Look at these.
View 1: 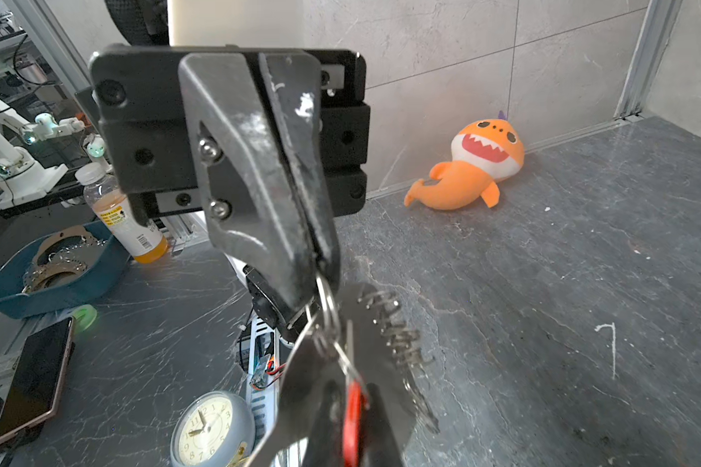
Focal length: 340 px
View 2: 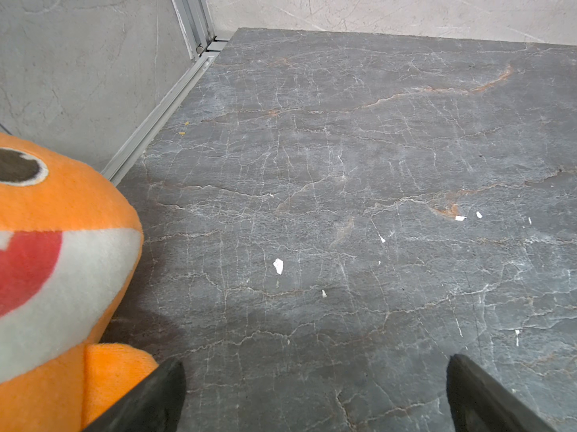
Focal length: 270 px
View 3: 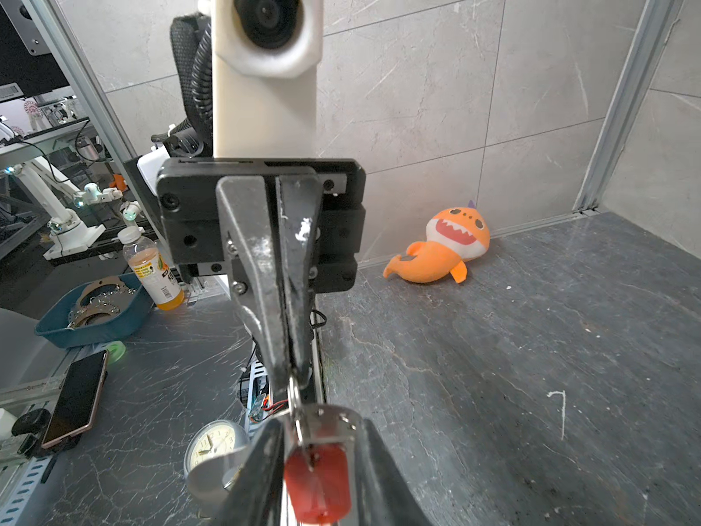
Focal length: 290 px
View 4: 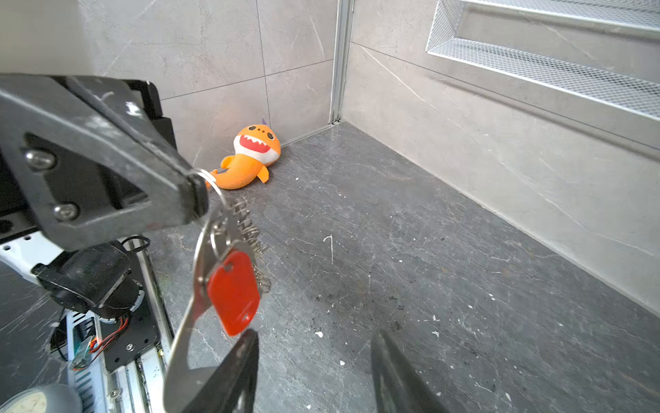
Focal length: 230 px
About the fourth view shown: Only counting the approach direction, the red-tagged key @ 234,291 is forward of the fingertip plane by 10 millimeters.
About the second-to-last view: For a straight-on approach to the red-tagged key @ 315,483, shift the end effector 0 millimeters left and 7 millimeters down.
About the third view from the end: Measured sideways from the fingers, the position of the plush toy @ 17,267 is 108 millimeters left.
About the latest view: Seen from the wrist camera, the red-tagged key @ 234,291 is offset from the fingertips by 32 millimeters left.
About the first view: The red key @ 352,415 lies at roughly 78 millimeters from the camera.
